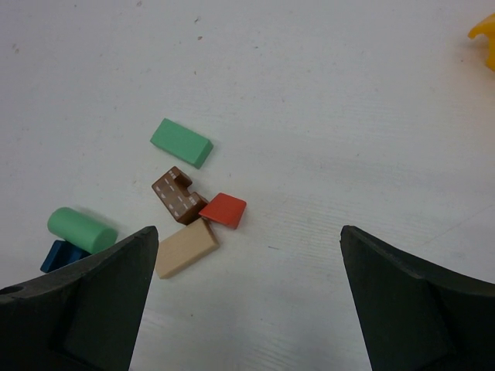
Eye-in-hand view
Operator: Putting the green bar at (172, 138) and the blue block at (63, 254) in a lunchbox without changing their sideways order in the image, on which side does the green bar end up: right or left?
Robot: right
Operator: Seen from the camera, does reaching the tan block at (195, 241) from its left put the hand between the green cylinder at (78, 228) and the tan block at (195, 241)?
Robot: yes
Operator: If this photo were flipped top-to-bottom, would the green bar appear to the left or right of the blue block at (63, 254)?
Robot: right
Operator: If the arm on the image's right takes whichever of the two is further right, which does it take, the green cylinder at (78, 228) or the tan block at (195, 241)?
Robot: the tan block
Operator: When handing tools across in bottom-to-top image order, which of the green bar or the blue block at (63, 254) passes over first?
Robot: the blue block
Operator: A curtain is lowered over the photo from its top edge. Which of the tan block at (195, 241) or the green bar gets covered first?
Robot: the green bar
